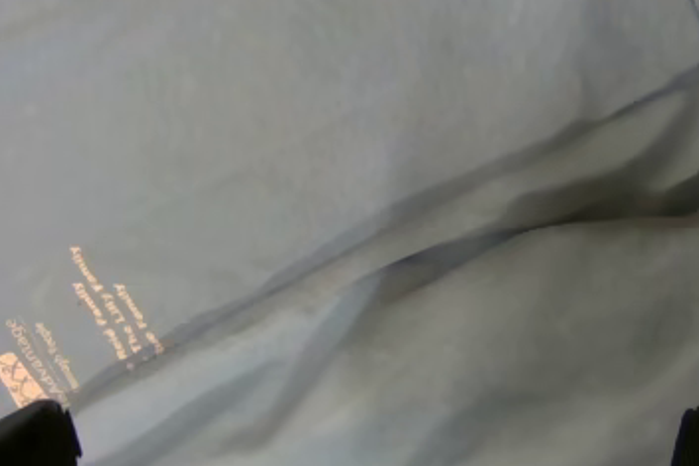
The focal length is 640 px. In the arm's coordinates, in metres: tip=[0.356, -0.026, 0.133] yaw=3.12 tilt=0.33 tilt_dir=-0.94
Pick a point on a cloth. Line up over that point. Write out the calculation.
Cloth: pixel (307, 157)
Going straight down, the gripper lands at: (457, 233)
Error right in the image ≈ -0.057 m
Error up in the image ≈ 0.026 m
Image right, in the arm's axes = (cos(yaw), sin(yaw)) = (cos(3.12), sin(3.12)) = (-1.000, 0.022)
Image up, in the arm's axes = (-sin(yaw), cos(yaw)) = (-0.022, -1.000)
Move = error right × image right + error up × image up = -0.057 × (-1.000, 0.022) + 0.026 × (-0.022, -1.000) = (0.056, -0.027) m
New position = tip + move = (0.356, -0.026) + (0.056, -0.027) = (0.412, -0.053) m
Length of the move = √(0.056² + (-0.027)²) = 0.062 m
Lined up before moving (within 0.02 m)? 0.062 ≥ 0.02, so no
